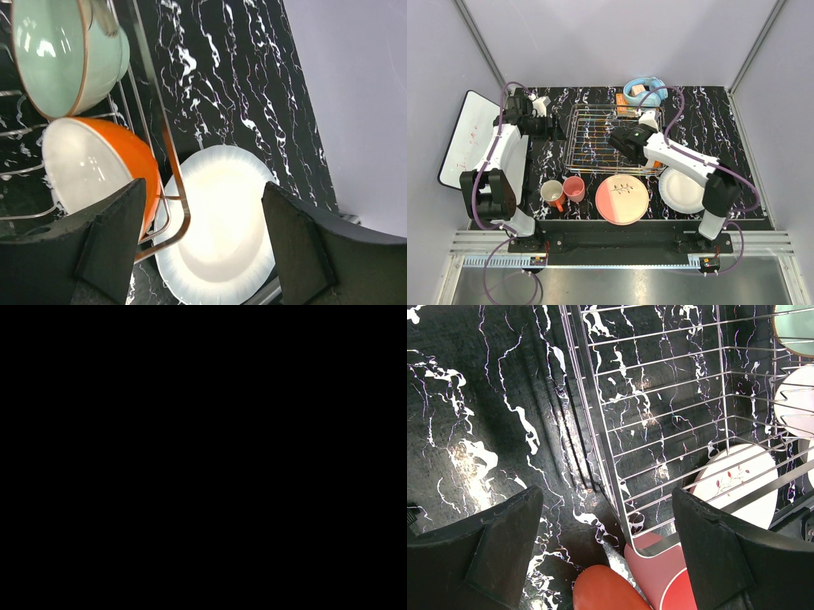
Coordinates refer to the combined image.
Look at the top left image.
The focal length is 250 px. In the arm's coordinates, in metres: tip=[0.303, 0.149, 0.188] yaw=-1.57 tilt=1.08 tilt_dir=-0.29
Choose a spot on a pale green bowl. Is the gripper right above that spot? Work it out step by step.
Pale green bowl: pixel (63, 51)
Going straight down, the gripper lands at: (134, 188)
Error right in the image ≈ -0.083 m
Error up in the image ≈ 0.125 m
Image right, in the arm's axes = (cos(yaw), sin(yaw)) = (cos(-1.57), sin(-1.57)) = (0.001, -1.000)
Image up, in the arm's axes = (-sin(yaw), cos(yaw)) = (1.000, 0.001)
Move = error right · image right + error up · image up = -0.083 · (0.001, -1.000) + 0.125 · (1.000, 0.001) = (0.125, 0.083) m
Target = tip + move = (0.303, 0.149) + (0.125, 0.083) = (0.428, 0.232) m
Distance to move = √(0.125² + 0.083²) = 0.150 m
Lined up (within 0.02 m)? 0.150 ≥ 0.02, so no
